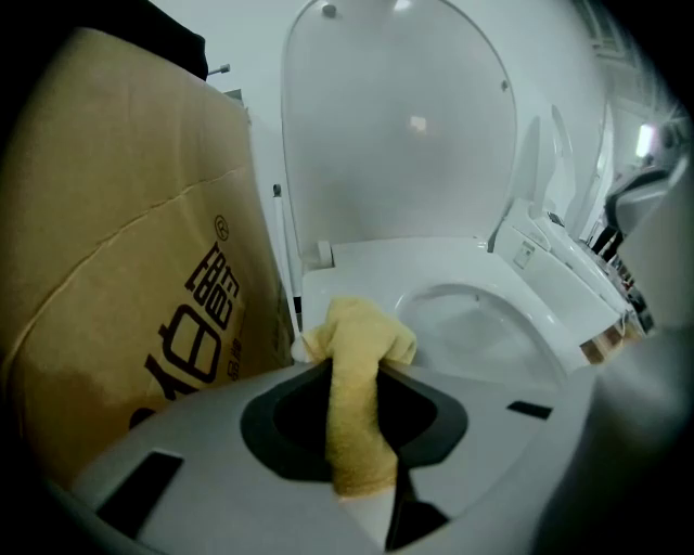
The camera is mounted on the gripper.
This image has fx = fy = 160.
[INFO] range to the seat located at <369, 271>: 0.19 m
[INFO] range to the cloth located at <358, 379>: 0.08 m
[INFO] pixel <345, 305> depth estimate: 0.12 m
